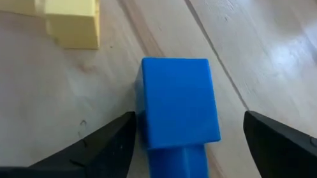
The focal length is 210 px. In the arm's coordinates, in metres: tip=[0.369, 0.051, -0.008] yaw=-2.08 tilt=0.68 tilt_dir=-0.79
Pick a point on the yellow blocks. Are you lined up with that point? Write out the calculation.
Yellow blocks: pixel (67, 0)
Going straight down, the gripper lands at: (195, 123)
Offset right in the picture ~ -0.061 m
Offset up in the picture ~ 0.043 m
Picture right, in the arm's axes = (cos(yaw), sin(yaw)) = (cos(-2.08), sin(-2.08)) = (-0.487, -0.873)
Picture up, in the arm's axes = (-sin(yaw), cos(yaw)) = (0.873, -0.487)
Move = offset right * picture right + offset up * picture up = -0.061 * (-0.487, -0.873) + 0.043 * (0.873, -0.487) = (0.067, 0.032) m
Goal = tip + move = (0.369, 0.051) + (0.067, 0.032) = (0.436, 0.083) m
Length of the move = sqrt(0.067**2 + 0.032**2) = 0.074 m
Lined up (within 0.02 m)? 0.074 >= 0.02, so no
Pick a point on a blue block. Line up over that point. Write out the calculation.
Blue block: pixel (177, 124)
Going straight down, the gripper lands at: (195, 123)
Offset right in the picture ~ -0.016 m
Offset up in the picture ~ -0.004 m
Picture right, in the arm's axes = (cos(yaw), sin(yaw)) = (cos(-2.08), sin(-2.08)) = (-0.487, -0.873)
Picture up, in the arm's axes = (-sin(yaw), cos(yaw)) = (0.873, -0.487)
Move = offset right * picture right + offset up * picture up = -0.016 * (-0.487, -0.873) + (-0.004) * (0.873, -0.487) = (0.004, 0.016) m
Goal = tip + move = (0.369, 0.051) + (0.004, 0.016) = (0.373, 0.067) m
Length of the move = sqrt(0.004**2 + 0.016**2) = 0.016 m
Lined up already (within 0.02 m)? 0.016 < 0.02, so yes
